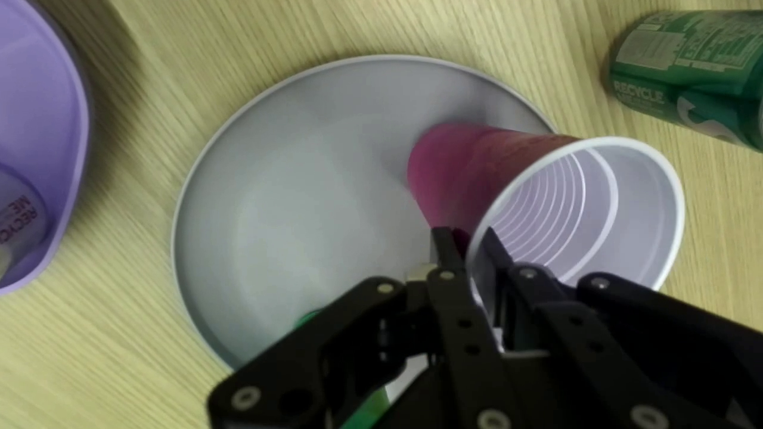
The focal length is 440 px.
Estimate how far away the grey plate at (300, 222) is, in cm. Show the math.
True size: about 23.3 cm
Opposite edges: (175, 270), (512, 89)
Size in pixels = sqrt((512 - 175)^2 + (270 - 89)^2) = 383 px
Depth = focal length * true size / size in pixels = 440 * 23.3 / 383 = 26.8 cm
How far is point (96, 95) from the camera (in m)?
0.232
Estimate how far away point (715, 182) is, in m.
0.299
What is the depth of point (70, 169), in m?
0.242
